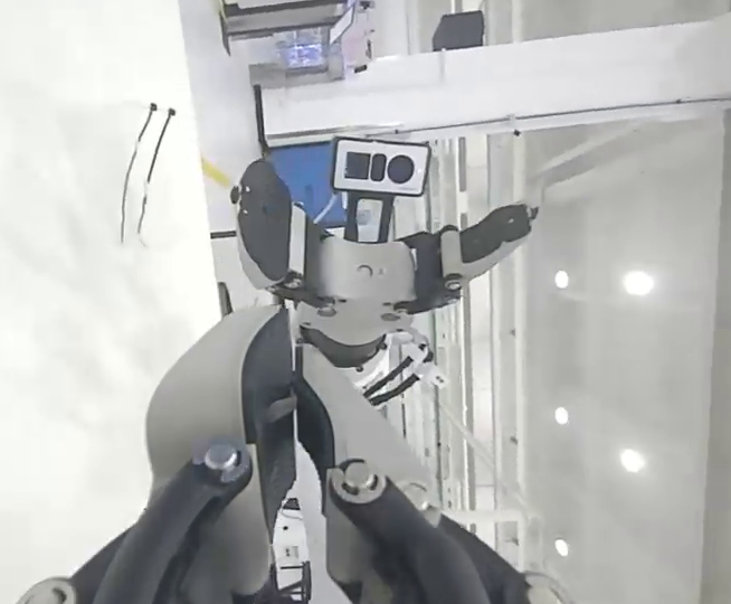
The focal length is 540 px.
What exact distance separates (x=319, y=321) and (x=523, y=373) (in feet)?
15.014

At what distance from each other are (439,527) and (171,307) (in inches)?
19.13

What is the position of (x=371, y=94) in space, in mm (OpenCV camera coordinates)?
(28, -1130, 2992)

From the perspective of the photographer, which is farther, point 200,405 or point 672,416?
point 672,416

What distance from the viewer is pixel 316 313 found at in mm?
309

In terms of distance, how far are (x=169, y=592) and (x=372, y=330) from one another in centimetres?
25.9

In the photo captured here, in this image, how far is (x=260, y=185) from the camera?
9.57 inches

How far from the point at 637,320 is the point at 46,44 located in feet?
11.619

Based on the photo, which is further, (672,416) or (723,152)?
(672,416)

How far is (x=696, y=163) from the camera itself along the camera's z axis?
9.387ft

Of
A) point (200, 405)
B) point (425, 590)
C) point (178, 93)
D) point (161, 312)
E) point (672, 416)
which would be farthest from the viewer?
point (672, 416)

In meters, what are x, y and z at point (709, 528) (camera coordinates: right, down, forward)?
(1.858, 1.224, 3.019)

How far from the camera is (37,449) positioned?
0.256m

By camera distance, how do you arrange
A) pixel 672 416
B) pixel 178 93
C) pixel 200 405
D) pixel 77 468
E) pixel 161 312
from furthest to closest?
pixel 672 416 > pixel 178 93 > pixel 161 312 > pixel 77 468 > pixel 200 405

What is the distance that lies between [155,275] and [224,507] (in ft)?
1.439

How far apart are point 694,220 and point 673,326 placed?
57.1cm

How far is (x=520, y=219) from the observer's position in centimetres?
27.3

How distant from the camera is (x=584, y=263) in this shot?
379.9 centimetres

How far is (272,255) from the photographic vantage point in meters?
0.246

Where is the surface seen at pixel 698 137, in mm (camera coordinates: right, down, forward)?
(1611, -803, 2841)

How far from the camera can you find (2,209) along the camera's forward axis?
0.803ft

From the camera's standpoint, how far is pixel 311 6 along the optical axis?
10.222 ft

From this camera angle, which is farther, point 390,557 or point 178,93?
point 178,93
